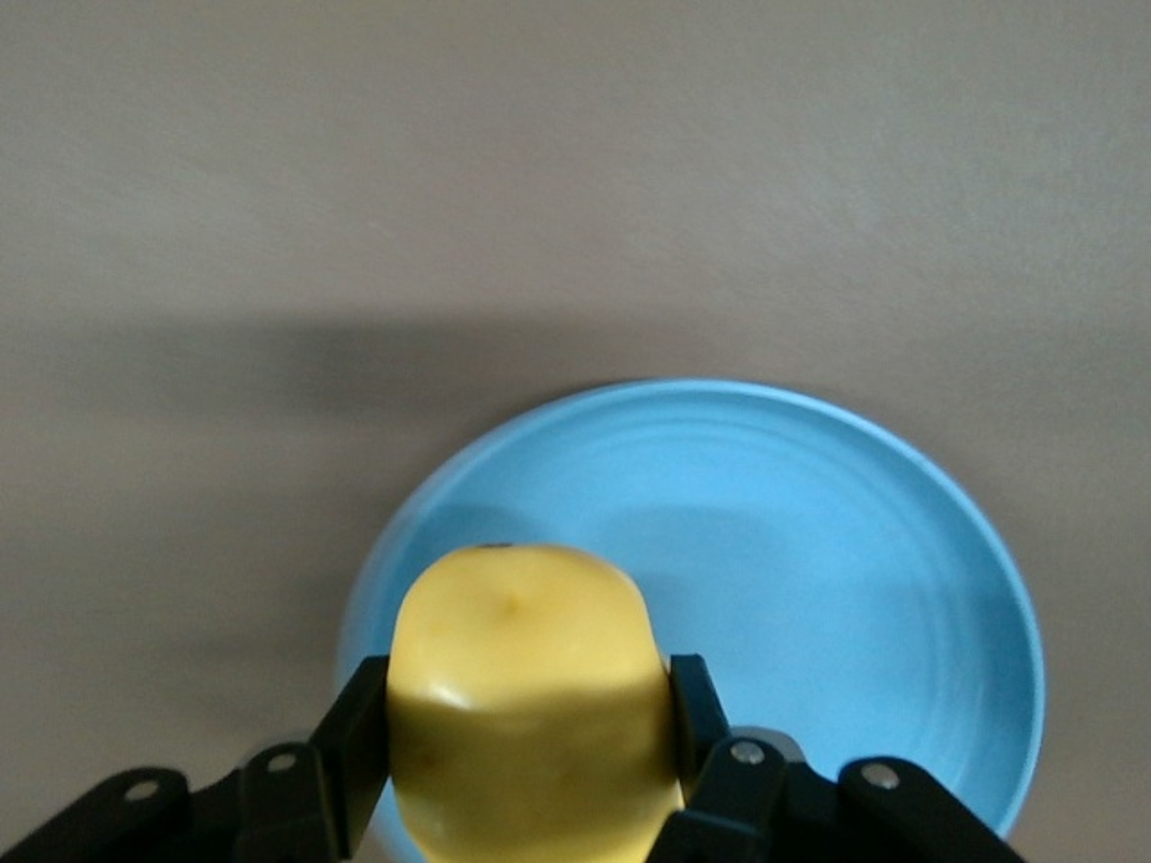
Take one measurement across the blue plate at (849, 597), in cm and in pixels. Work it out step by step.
True size ≈ 17.4 cm
Opposite edges: (413, 498), (1041, 647)
Size in pixels = √((1041 − 413)² + (647 − 498)²) = 645 px
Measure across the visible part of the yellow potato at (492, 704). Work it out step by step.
True size ≈ 5.6 cm
Opposite edges: (387, 704), (669, 704)
Size in pixels = 669 − 387 = 282 px
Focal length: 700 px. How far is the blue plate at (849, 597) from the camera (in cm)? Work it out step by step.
Depth = focal length × true size ÷ size in pixels = 700 × 17.4 ÷ 645 = 18.9 cm
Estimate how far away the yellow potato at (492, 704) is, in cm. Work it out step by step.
Depth = focal length × true size ÷ size in pixels = 700 × 5.6 ÷ 282 = 13.9 cm
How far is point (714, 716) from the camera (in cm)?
12.9
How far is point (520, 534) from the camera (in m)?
0.20
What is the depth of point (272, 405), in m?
0.21
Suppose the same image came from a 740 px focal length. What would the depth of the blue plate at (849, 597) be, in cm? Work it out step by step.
Depth = focal length × true size ÷ size in pixels = 740 × 17.4 ÷ 645 = 20.0 cm
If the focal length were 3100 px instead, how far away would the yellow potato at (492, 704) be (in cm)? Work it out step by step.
Depth = focal length × true size ÷ size in pixels = 3100 × 5.6 ÷ 282 = 61.6 cm
